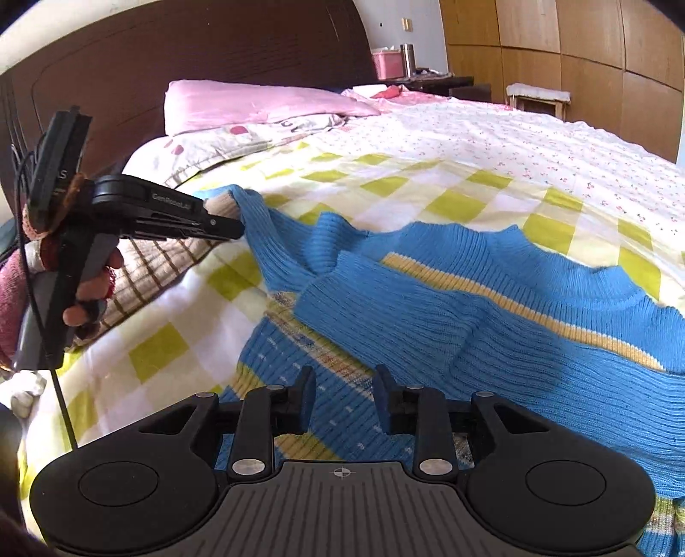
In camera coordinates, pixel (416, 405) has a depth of 9.3 cm.
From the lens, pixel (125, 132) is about 73.8 cm away.
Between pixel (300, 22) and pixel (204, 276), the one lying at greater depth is pixel (300, 22).
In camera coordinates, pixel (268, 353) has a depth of 21.9 cm.
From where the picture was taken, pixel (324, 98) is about 85.9 cm away.
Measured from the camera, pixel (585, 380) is 15.3 cm away.
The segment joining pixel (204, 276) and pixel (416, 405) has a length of 29.0 cm.
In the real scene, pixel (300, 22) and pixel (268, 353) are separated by 136.6 cm, point to point.
